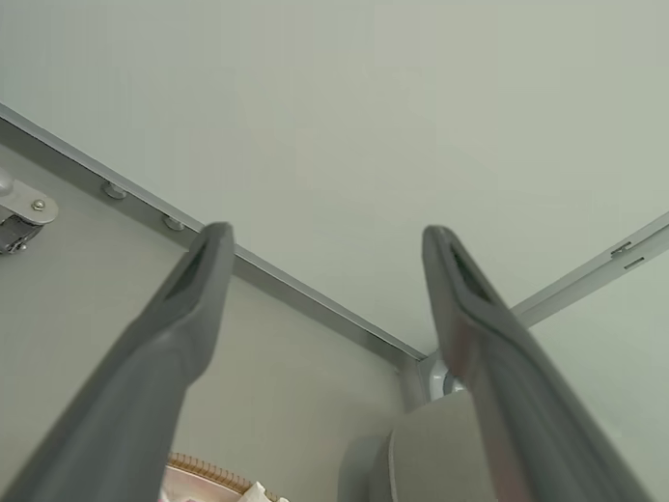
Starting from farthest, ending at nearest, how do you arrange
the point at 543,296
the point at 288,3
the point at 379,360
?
the point at 379,360
the point at 543,296
the point at 288,3

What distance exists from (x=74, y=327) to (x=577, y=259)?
779 millimetres

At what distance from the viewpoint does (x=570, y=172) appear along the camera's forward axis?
691mm

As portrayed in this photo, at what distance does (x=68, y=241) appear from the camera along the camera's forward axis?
0.640 metres

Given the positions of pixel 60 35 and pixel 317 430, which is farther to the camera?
pixel 317 430

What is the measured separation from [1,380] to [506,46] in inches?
27.16

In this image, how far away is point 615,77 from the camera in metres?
0.591

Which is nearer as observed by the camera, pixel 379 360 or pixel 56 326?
pixel 56 326

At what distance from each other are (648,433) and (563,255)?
72.4cm

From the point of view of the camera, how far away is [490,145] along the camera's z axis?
0.653 metres

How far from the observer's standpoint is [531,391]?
0.226 ft

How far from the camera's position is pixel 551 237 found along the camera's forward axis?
2.552 ft

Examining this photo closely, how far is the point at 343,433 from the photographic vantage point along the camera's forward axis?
806 mm

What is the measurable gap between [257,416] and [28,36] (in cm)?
58.9

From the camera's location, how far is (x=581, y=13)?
0.534m

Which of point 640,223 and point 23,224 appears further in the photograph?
point 640,223

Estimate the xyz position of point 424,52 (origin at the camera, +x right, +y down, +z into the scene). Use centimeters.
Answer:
(11.1, -24.3, 56.0)

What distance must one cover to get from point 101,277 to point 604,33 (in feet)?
2.368

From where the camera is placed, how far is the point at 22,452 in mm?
472

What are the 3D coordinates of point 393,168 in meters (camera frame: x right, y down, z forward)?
(0.086, -0.120, 0.673)

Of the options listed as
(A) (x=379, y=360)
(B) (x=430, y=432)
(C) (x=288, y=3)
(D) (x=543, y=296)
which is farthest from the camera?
(A) (x=379, y=360)

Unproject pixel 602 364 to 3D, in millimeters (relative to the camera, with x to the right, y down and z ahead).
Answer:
(562, 235, 1014)

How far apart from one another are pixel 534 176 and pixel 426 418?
38.1cm
